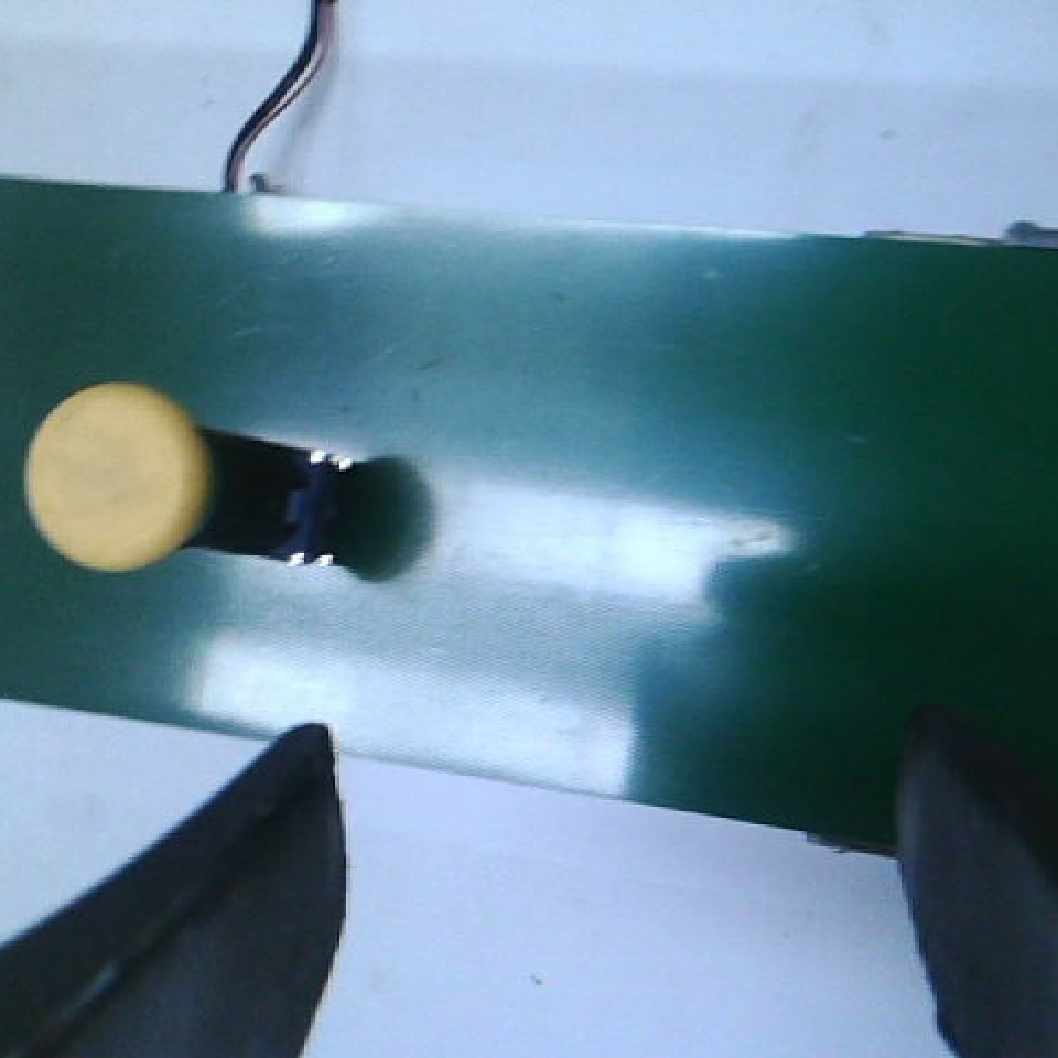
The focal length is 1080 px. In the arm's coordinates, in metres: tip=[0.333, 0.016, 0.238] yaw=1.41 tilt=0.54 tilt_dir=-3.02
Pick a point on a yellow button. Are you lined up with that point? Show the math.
Yellow button: pixel (120, 474)
Where the gripper would land: (733, 727)
Gap right in the picture: about -0.083 m
Gap up in the picture: about 0.047 m
Picture right, in the arm's axes = (cos(yaw), sin(yaw)) = (cos(1.41), sin(1.41)) = (0.160, 0.987)
Picture up, in the arm's axes = (-sin(yaw), cos(yaw)) = (-0.987, 0.160)
Move = gap right * picture right + gap up * picture up = -0.083 * (0.160, 0.987) + 0.047 * (-0.987, 0.160) = (-0.060, -0.074) m
New position = tip + move = (0.333, 0.016) + (-0.060, -0.074) = (0.273, -0.058) m
Length of the move = sqrt((-0.060)^2 + (-0.074)^2) = 0.095 m
Lined up (within 0.02 m)? 0.095 >= 0.02, so no
